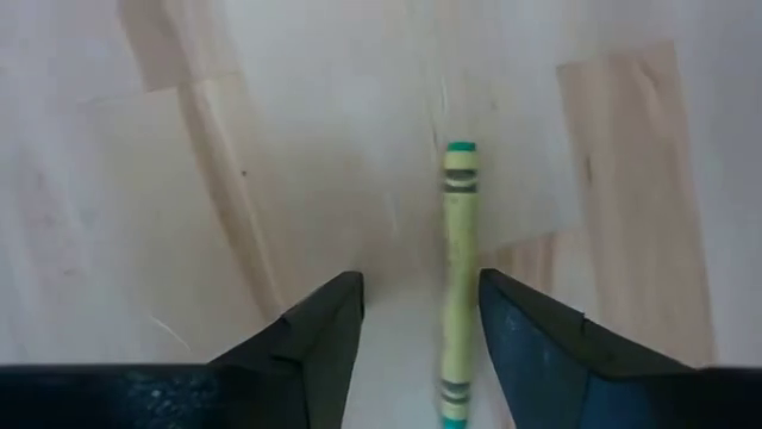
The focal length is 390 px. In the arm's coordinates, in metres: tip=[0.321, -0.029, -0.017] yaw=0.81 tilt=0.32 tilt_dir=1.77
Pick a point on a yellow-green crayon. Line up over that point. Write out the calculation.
Yellow-green crayon: pixel (455, 268)
Where the gripper would land: (420, 285)
Gap right in the picture ≈ 0.008 m
Gap up in the picture ≈ 0.006 m
Picture right, in the arm's axes = (cos(yaw), sin(yaw)) = (cos(0.81), sin(0.81)) = (0.689, 0.724)
Picture up, in the arm's axes = (-sin(yaw), cos(yaw)) = (-0.724, 0.689)
Move = gap right × picture right + gap up × picture up = 0.008 × (0.689, 0.724) + 0.006 × (-0.724, 0.689) = (0.001, 0.010) m
Goal = tip + move = (0.321, -0.029) + (0.001, 0.010) = (0.322, -0.019) m
Distance to move = √(0.001² + 0.010²) = 0.010 m
Lined up to begin with (within 0.02 m)? 0.010 < 0.02, so yes
